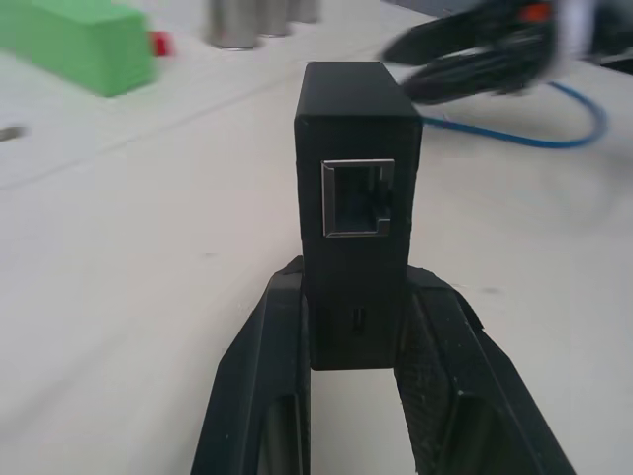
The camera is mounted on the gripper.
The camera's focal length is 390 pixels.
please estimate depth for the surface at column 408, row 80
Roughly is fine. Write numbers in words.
twenty-five centimetres
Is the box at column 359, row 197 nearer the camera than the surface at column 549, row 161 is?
yes
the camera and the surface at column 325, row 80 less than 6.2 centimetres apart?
no
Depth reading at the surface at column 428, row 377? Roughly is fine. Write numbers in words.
seven centimetres
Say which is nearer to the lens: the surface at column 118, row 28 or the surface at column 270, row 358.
the surface at column 270, row 358
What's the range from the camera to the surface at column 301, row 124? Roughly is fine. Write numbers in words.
seven centimetres
